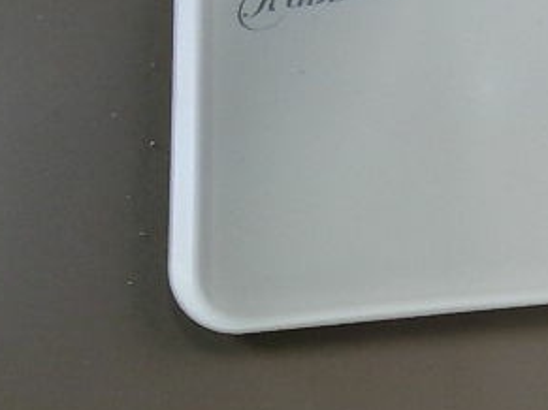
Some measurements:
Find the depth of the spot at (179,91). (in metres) 0.444
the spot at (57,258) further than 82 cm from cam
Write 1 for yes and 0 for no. 0
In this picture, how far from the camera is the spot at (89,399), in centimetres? 41.5
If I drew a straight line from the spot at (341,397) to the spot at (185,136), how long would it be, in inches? 5.9
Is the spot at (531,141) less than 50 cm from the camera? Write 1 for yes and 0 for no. 1
